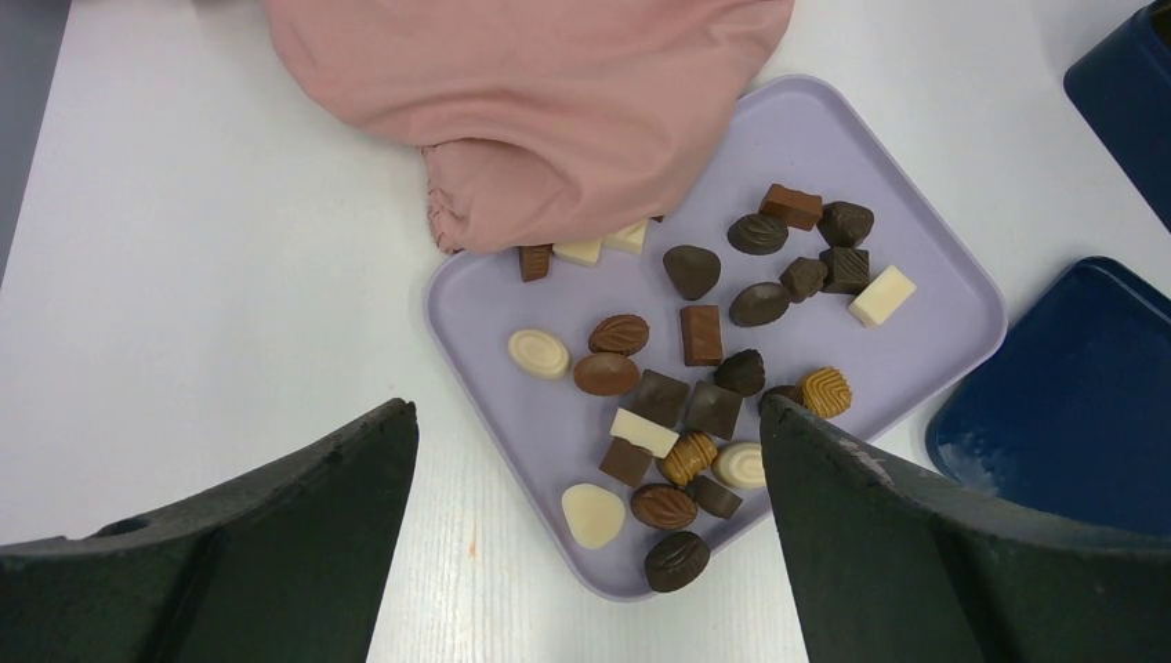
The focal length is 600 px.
The physical width of the chocolate seen at (689,261) comes out to 3.2 centimeters.
Along the camera's viewing axis, the chocolate seen at (689,261) is 34.6 centimeters out.
